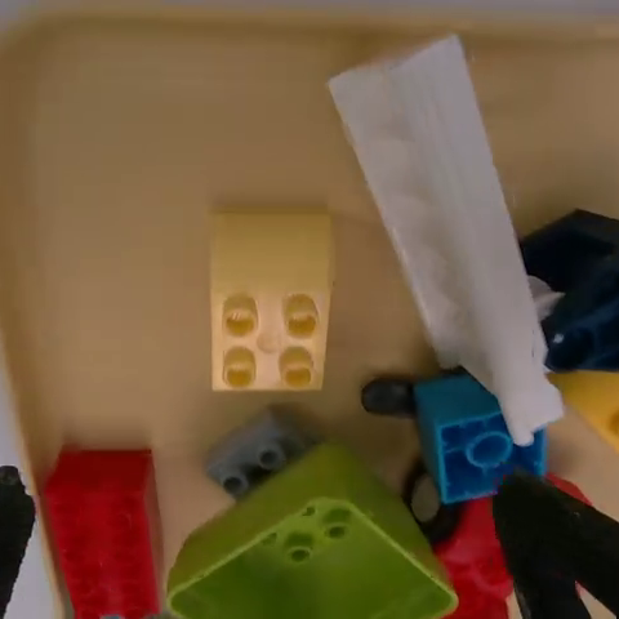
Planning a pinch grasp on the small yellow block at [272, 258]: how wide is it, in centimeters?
I'd say 3.2 cm.
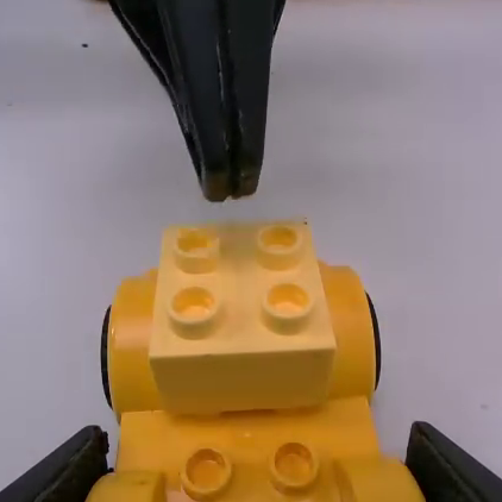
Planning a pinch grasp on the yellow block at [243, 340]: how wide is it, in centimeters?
I'd say 3.1 cm.
